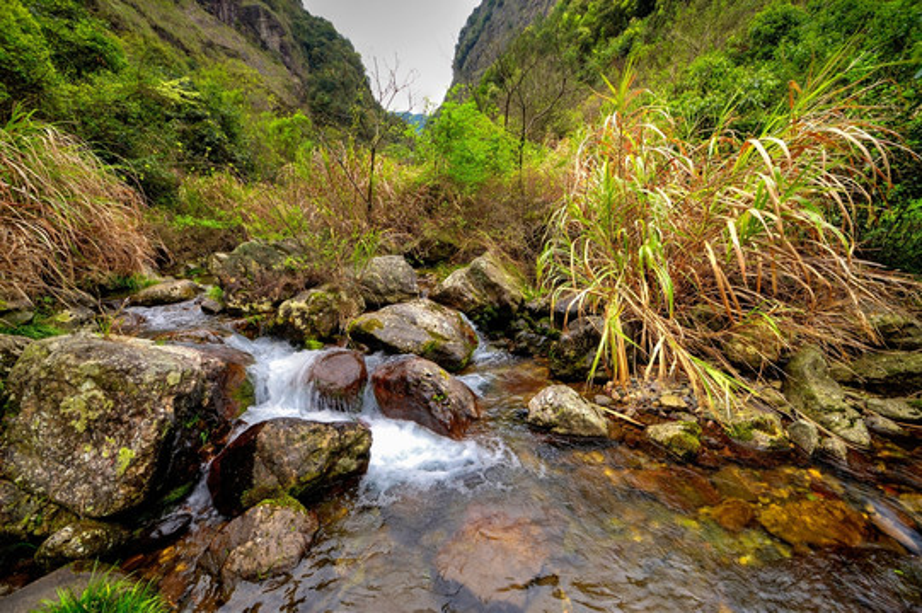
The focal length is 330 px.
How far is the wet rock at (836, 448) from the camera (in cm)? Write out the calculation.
Endpoints: (820, 441), (848, 454)
True size ≈ 21.2 cm
Size in the image = sqrt((848 - 820)^2 + (454 - 441)^2) = 31 px
Distance = focal length * true size / size in the image = 330 * 21.2 / 31 = 225.7 cm
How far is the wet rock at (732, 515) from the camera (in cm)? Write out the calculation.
Endpoints: (709, 515), (755, 515)
True size ≈ 27.2 cm
Size in the image = 755 - 709 = 46 px
Distance = focal length * true size / size in the image = 330 * 27.2 / 46 = 195.1 cm
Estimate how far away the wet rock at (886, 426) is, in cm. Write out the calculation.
Endpoints: (864, 418), (907, 435)
True size ≈ 33.6 cm
Size in the image = sqrt((907 - 864)^2 + (435 - 418)^2) = 46 px
Distance = focal length * true size / size in the image = 330 * 33.6 / 46 = 241.0 cm
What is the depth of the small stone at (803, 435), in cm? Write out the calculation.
Endpoints: (790, 423), (818, 448)
True size ≈ 26.4 cm
Size in the image = sqrt((818 - 790)^2 + (448 - 423)^2) = 38 px
Distance = focal length * true size / size in the image = 330 * 26.4 / 38 = 229.3 cm
